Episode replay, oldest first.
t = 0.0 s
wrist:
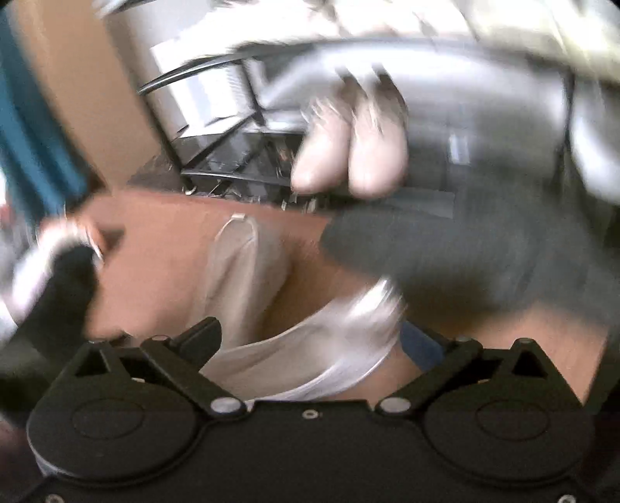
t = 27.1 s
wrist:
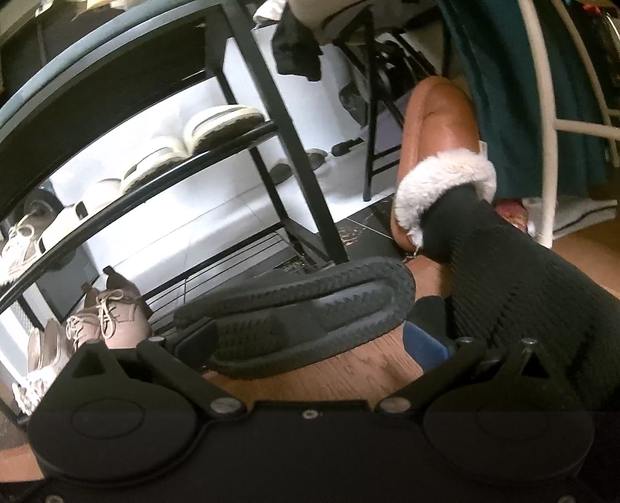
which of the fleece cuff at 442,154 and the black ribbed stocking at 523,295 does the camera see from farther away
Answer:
fleece cuff
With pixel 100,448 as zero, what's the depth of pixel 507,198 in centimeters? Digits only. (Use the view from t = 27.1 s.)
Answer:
32.6
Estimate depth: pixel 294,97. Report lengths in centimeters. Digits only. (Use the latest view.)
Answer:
149.2
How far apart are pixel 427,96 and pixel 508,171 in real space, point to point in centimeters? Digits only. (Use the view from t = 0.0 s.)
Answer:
39.7
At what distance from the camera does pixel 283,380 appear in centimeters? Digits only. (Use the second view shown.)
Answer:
30.3
